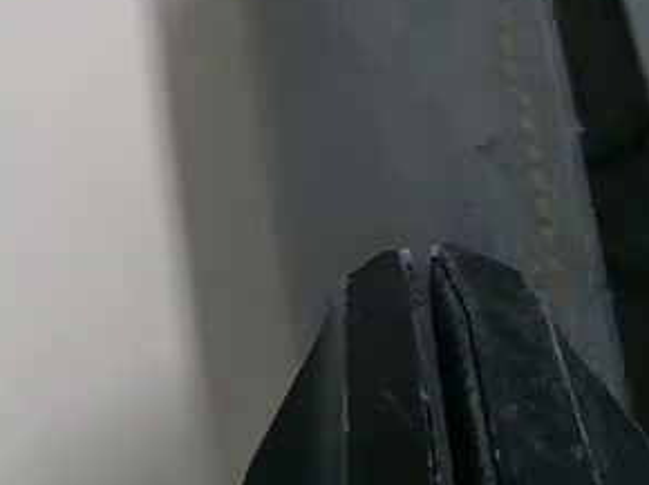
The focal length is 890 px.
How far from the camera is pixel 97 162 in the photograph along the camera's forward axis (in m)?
0.15

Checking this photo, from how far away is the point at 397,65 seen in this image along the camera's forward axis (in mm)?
110

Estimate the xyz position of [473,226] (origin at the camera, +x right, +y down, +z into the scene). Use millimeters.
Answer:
(17, -2, 103)

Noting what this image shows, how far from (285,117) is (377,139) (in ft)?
0.06

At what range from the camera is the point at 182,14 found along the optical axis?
0.15 m

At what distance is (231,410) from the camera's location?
0.15 metres

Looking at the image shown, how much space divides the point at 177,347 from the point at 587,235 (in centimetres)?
7.5

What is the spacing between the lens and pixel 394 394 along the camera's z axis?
0.225ft

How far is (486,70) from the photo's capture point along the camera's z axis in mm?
103

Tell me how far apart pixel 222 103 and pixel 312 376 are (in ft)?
0.29

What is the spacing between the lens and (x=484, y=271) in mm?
84

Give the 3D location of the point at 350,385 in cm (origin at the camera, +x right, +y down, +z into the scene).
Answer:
(0.2, 1.1, 6.9)

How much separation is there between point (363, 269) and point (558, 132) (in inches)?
1.17

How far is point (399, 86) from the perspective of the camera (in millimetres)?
110

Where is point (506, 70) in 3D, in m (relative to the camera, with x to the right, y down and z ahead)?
(0.021, -0.020, 0.102)

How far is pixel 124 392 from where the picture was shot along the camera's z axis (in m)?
0.15
